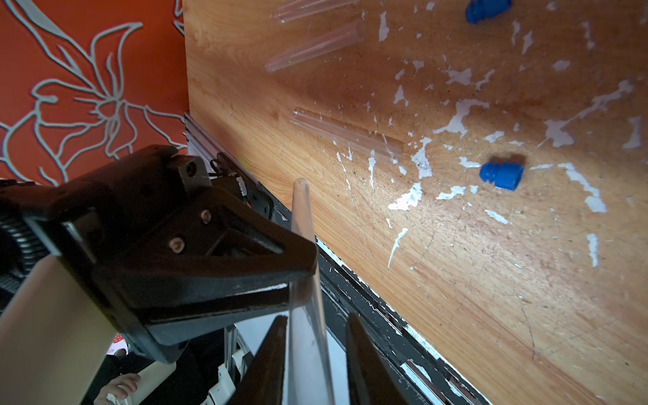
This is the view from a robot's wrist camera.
### For this image, determine the depth of pixel [269, 272].
[A] 10 cm [B] 4 cm [C] 6 cm [D] 2 cm
[A] 10 cm

### Depth of pixel [91, 41] from the viewer?
[A] 321 cm [B] 43 cm [C] 165 cm [D] 84 cm
[B] 43 cm

### Farther one, pixel [571, 244] or pixel [215, 28]?
[A] pixel [571, 244] [B] pixel [215, 28]
[B] pixel [215, 28]

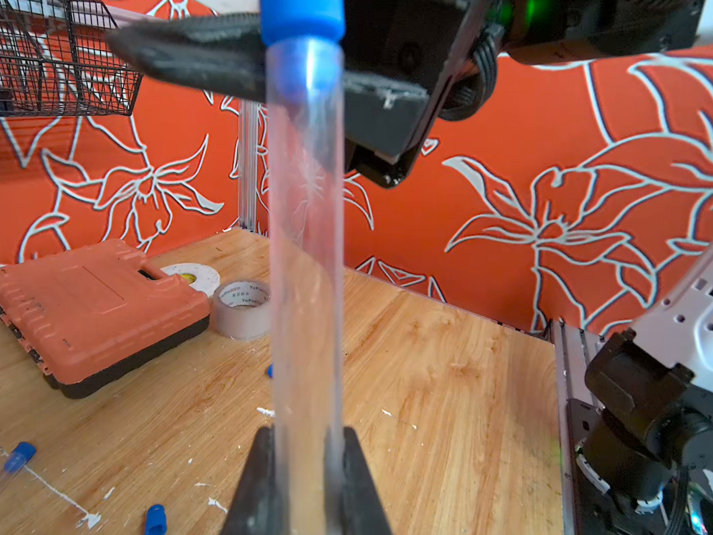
### For this image, determine the depth of pixel [49, 32].
[A] 62 cm [B] 26 cm [C] 41 cm [D] 96 cm
[C] 41 cm

### Depth of pixel [600, 104] from the viewer?
[A] 56 cm [B] 28 cm [C] 112 cm
[A] 56 cm

### Farther one, pixel [398, 251] or pixel [289, 509]?
[A] pixel [398, 251] [B] pixel [289, 509]
[A] pixel [398, 251]

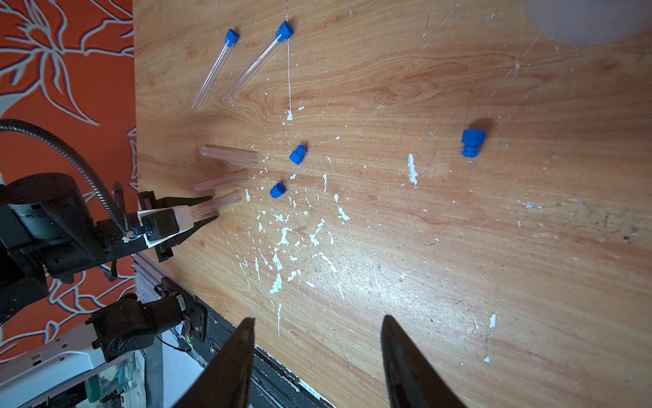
### For this image, determine the depth of pixel [229, 109].
[A] 39 cm [B] 22 cm
[A] 39 cm

### Depth of pixel [484, 20] from the viewer?
[A] 5 cm [B] 10 cm [C] 19 cm [D] 3 cm
[C] 19 cm

### Farther one, pixel [190, 299] or pixel [166, 234]?
[A] pixel [166, 234] [B] pixel [190, 299]
[B] pixel [190, 299]

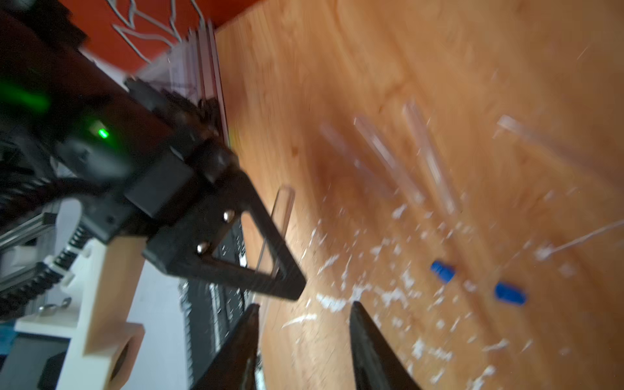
### For this image, determine the depth of pixel [446, 280].
[A] 24 cm [B] 17 cm [C] 34 cm
[A] 24 cm

### Depth of pixel [189, 253] from the viewer?
[A] 22 cm [B] 12 cm
[B] 12 cm

### Farther one, pixel [163, 333] or pixel [245, 76]?
[A] pixel [245, 76] [B] pixel [163, 333]
[A] pixel [245, 76]

